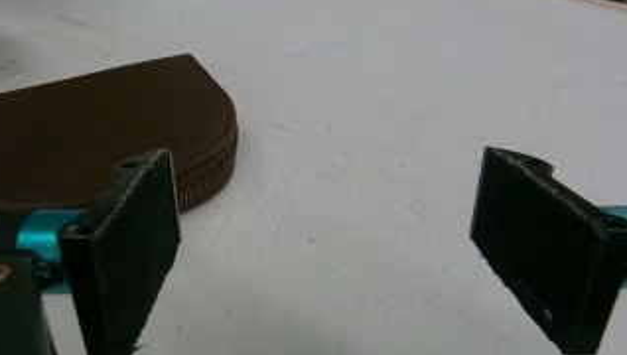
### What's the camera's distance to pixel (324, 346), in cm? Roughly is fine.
14 centimetres.

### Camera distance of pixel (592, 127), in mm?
242 millimetres.

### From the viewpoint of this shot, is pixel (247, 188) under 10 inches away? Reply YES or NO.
YES.

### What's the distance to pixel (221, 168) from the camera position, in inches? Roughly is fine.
7 inches.

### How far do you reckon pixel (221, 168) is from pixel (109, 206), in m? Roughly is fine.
0.10 metres.

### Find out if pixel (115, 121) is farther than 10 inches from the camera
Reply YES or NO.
NO.

